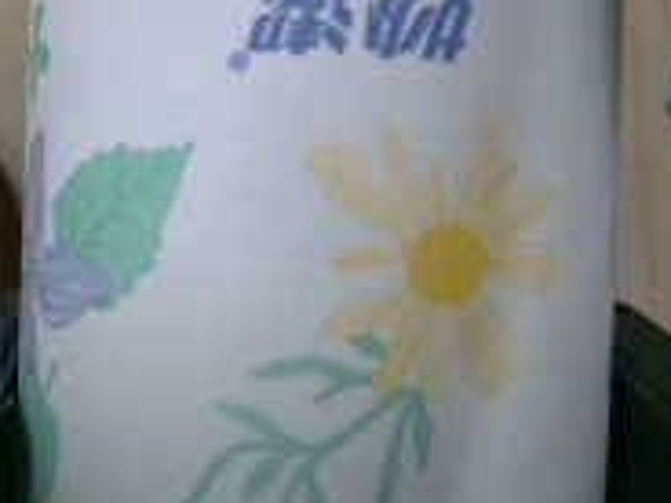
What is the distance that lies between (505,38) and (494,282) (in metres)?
0.015

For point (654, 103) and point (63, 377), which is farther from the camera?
point (654, 103)

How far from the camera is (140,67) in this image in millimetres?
51

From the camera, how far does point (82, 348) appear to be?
5.3 centimetres

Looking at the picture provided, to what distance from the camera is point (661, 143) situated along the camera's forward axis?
134 mm

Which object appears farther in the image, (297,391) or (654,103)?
(654,103)

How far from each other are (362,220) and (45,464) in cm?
3.1

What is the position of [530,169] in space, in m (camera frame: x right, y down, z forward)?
(0.012, -0.005, 0.054)

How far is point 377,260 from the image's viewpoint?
50mm

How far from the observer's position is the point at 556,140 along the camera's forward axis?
56mm

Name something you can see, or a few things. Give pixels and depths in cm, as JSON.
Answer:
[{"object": "white paper cup", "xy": [315, 267], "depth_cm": 5.0}]

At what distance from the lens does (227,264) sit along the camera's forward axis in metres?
0.050

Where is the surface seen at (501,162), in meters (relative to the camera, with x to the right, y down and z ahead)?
(0.010, -0.006, 0.053)

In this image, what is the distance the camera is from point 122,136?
0.169 ft

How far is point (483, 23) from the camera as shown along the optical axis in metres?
0.052
